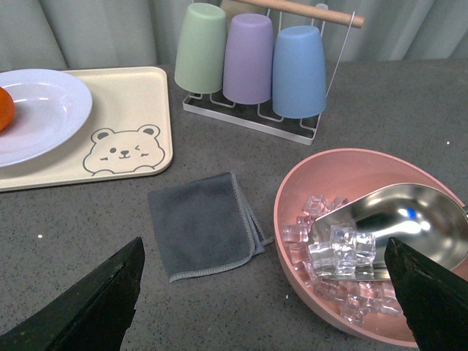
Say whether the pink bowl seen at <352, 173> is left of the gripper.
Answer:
nope
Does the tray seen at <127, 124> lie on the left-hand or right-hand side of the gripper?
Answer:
left
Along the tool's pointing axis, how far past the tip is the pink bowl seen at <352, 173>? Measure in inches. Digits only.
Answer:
9.0
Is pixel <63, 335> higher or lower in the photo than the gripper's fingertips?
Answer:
lower
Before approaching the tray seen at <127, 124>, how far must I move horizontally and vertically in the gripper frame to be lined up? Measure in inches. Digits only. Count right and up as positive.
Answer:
-7.2, -3.6
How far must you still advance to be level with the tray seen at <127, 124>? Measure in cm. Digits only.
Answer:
37.8
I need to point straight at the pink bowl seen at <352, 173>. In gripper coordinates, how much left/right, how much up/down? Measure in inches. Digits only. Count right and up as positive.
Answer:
5.2, -3.9
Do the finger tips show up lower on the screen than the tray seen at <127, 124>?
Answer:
yep
